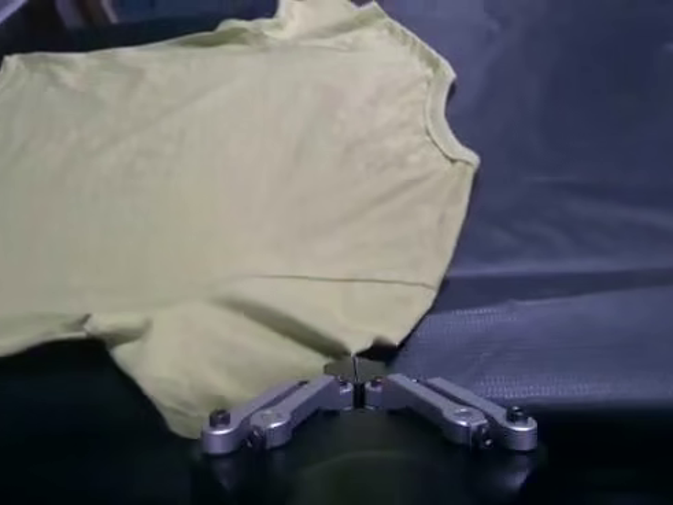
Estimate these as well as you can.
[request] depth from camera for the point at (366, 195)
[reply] 15.1 inches
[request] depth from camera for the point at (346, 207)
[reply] 14.8 inches
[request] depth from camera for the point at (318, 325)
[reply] 11.7 inches
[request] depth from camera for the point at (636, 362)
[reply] 10.4 inches
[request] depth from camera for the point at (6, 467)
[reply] 11.0 inches
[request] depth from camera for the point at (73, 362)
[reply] 12.7 inches
